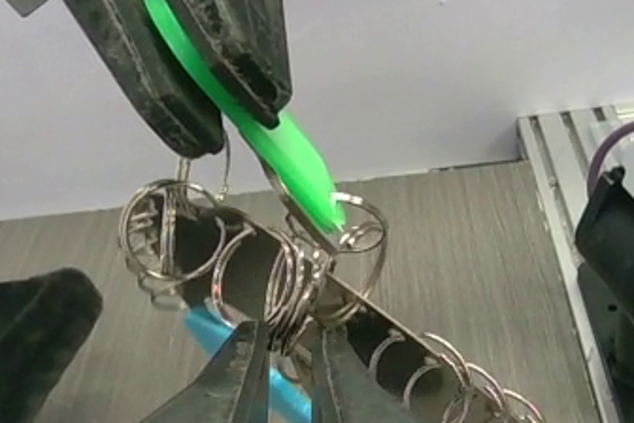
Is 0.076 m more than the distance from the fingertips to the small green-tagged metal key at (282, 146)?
yes
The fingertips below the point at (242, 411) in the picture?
no
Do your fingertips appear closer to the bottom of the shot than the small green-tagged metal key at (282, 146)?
yes
